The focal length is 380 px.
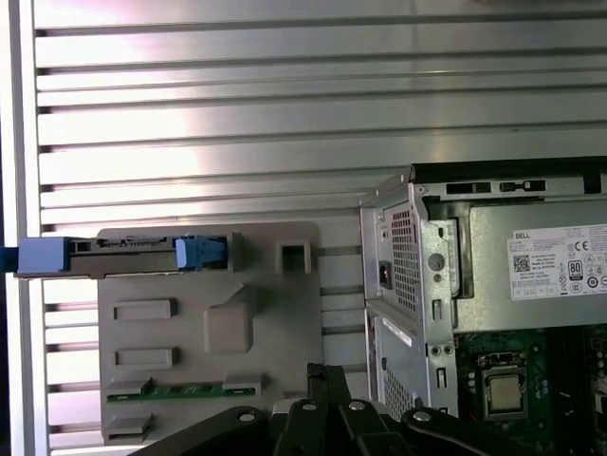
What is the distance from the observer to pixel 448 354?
209 millimetres

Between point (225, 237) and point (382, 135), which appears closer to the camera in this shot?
point (225, 237)

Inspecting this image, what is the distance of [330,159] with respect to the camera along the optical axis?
38.5 centimetres

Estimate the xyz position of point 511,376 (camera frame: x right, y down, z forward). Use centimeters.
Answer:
(20.2, 14.0, 36.0)

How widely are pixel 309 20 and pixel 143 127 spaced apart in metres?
0.204

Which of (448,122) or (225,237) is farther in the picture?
(448,122)

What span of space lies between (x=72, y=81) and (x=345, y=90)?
0.279 meters

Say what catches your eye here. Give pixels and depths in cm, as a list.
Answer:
- green memory stick (171,392): 34.7 cm

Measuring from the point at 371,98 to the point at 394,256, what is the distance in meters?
0.175

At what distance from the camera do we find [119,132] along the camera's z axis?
37.8 centimetres

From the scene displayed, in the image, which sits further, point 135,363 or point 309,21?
point 309,21

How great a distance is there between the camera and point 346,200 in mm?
384

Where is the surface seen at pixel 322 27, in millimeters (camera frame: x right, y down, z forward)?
(20, -213, 387)

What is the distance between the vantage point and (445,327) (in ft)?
0.687

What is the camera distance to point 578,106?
0.396 meters

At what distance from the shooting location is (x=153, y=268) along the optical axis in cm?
22.1

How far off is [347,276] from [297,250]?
65 mm

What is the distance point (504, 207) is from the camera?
227 mm
